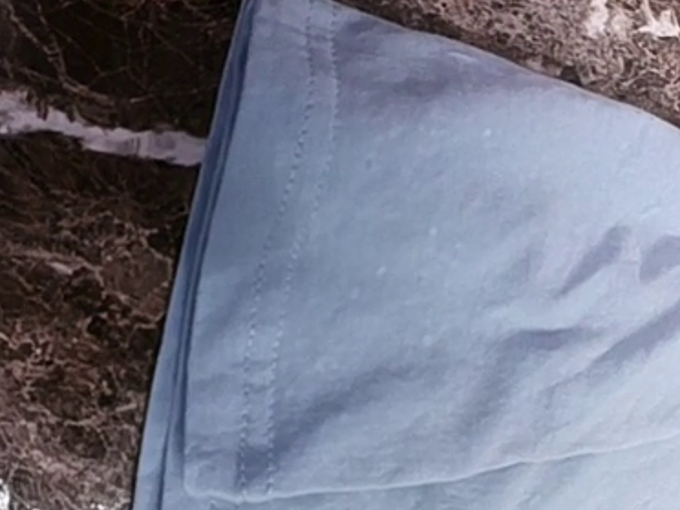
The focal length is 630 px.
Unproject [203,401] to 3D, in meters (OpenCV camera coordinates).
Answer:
(-0.030, 0.033, 0.136)

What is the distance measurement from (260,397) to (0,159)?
80mm

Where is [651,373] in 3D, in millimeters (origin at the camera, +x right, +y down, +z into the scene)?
(102, 39, 185)

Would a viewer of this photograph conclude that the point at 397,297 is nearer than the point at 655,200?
Yes

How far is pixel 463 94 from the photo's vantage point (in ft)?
0.482

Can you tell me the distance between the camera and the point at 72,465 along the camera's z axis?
138 millimetres

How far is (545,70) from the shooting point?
0.163 meters

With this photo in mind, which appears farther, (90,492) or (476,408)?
(476,408)

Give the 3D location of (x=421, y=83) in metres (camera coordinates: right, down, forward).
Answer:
(0.019, -0.040, 0.143)

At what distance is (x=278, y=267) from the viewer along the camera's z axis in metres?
0.140

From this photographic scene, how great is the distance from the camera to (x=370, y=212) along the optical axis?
5.73 inches

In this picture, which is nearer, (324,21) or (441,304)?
(324,21)

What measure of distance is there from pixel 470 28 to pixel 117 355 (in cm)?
12.0

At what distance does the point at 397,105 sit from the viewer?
141 mm

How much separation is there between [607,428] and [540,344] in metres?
0.044

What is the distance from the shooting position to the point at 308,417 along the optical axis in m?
0.145

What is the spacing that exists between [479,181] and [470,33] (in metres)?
0.039

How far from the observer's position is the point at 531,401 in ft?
0.554

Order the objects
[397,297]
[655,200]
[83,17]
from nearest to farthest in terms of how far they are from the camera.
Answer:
1. [83,17]
2. [397,297]
3. [655,200]

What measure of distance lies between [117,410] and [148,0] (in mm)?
96

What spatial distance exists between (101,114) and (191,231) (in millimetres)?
33

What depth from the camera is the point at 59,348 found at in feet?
0.437

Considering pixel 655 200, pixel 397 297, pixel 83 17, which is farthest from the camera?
pixel 655 200
